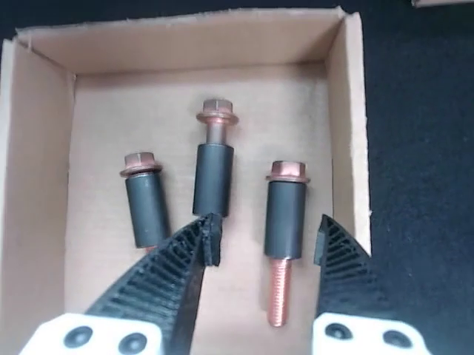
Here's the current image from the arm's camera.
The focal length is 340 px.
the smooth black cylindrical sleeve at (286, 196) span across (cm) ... 1.7
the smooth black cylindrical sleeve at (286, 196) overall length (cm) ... 3.3
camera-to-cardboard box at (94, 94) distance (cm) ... 18.2
